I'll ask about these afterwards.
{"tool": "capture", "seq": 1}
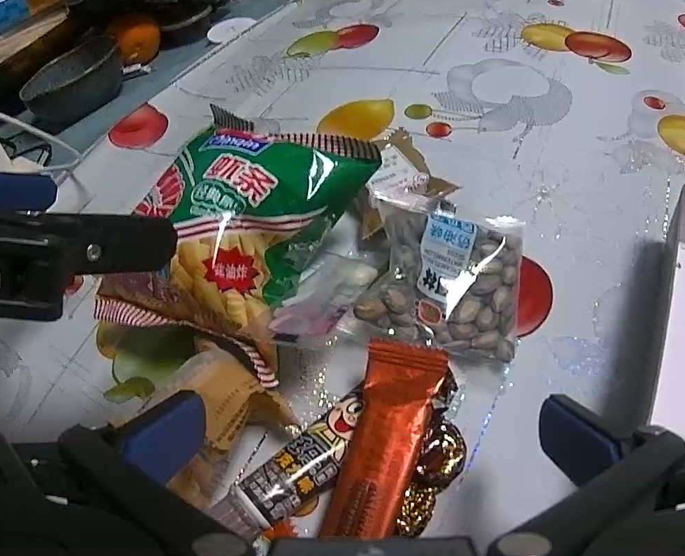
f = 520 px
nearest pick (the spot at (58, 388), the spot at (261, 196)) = The spot at (261, 196).
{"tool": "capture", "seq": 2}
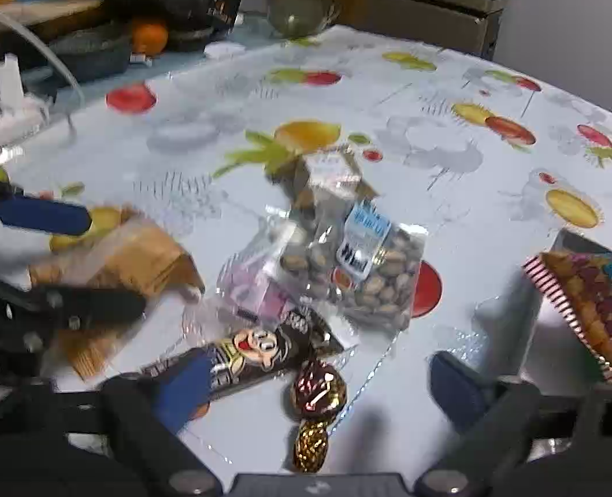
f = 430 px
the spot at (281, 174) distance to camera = 30.9 centimetres.
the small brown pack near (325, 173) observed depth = 27.6 centimetres.
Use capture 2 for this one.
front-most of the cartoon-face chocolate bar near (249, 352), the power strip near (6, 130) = The cartoon-face chocolate bar.
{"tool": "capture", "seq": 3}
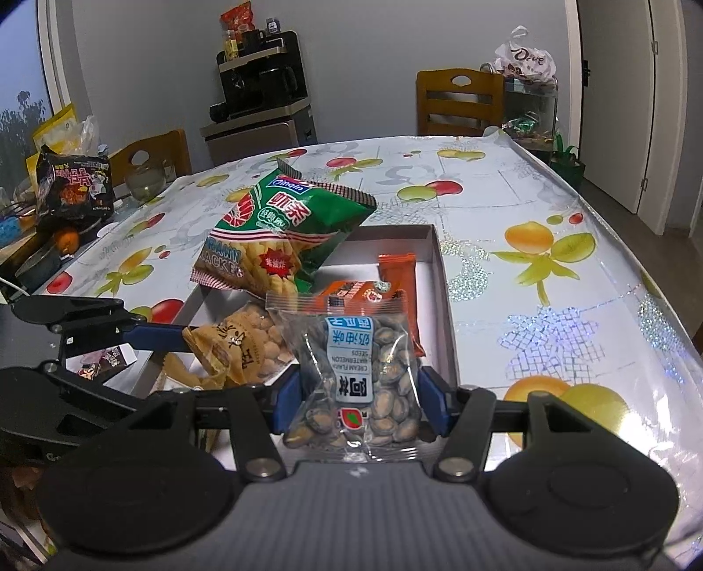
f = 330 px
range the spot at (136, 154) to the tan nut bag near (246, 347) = 99.2 centimetres.
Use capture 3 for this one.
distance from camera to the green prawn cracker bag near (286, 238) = 21.8 centimetres.
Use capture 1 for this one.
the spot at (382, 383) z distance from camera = 20.0 centimetres.
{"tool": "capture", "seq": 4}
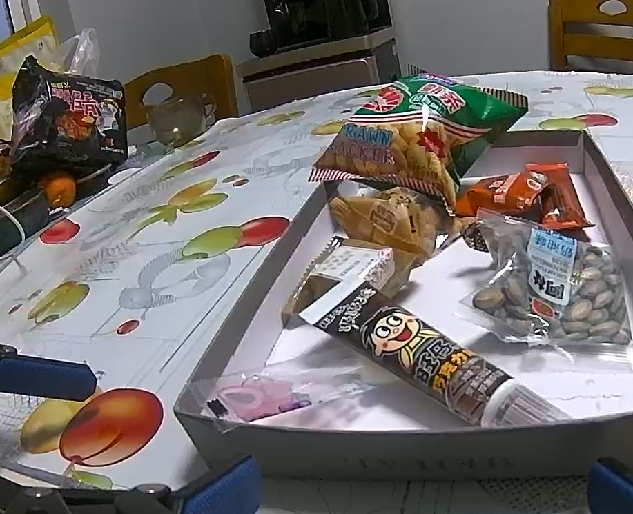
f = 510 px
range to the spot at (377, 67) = 137.7 centimetres.
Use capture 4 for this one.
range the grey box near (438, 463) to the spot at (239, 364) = 11.1 centimetres.
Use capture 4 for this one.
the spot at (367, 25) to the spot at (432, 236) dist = 139.2 centimetres.
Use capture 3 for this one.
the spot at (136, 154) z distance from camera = 78.3 centimetres.
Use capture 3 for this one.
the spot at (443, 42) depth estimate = 108.7 centimetres.
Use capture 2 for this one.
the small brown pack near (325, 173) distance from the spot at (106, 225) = 14.9 centimetres.
